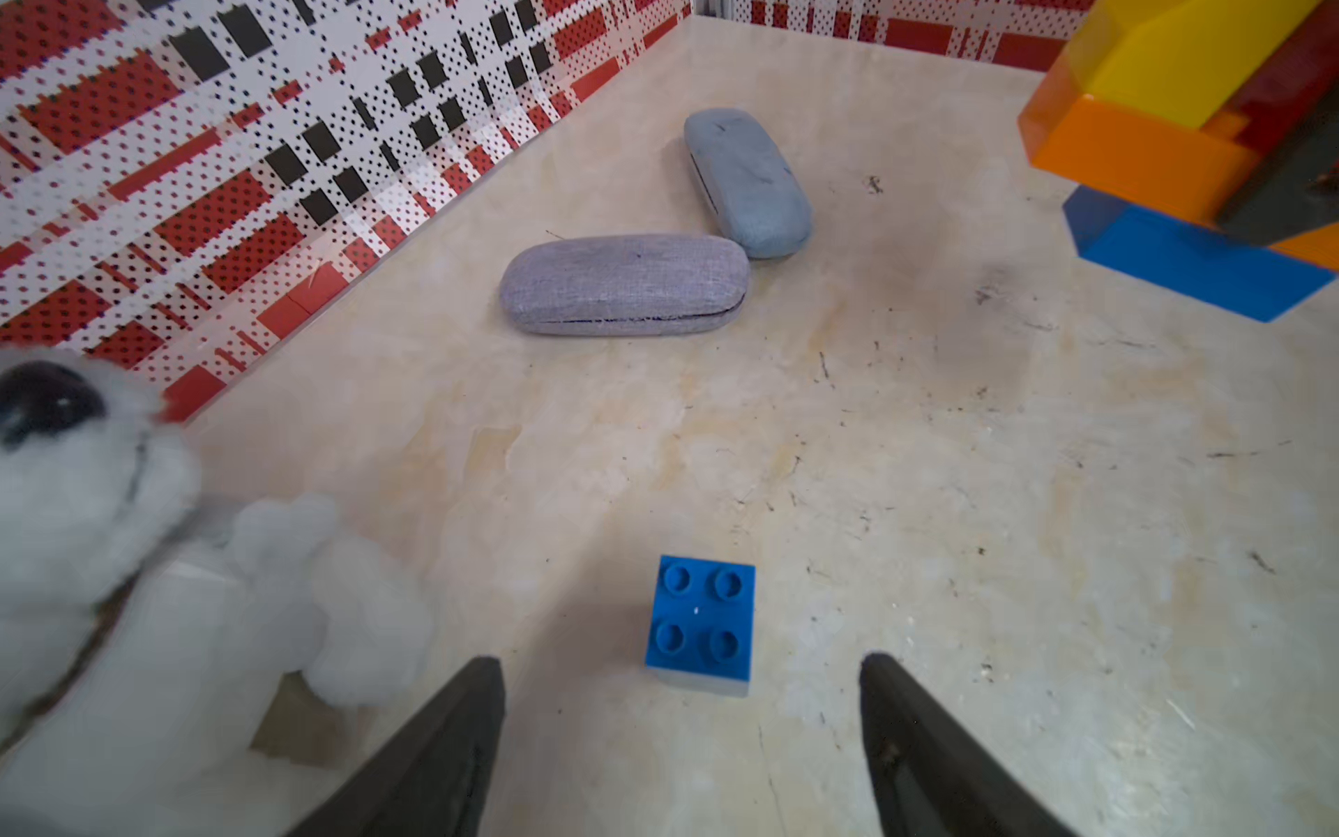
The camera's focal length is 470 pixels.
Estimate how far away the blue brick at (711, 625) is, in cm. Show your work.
Actual size ~ 3.1 cm
Opposite edges: (651, 617), (753, 632)
Size in pixels = sqrt((753 - 651)**2 + (632 - 617)**2) = 103 px
Distance from the camera = focal length * actual size / size in pixels = 470 * 3.1 / 103 = 14.1 cm
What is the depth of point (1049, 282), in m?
0.292
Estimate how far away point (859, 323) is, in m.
0.291
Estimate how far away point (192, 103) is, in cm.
28.8
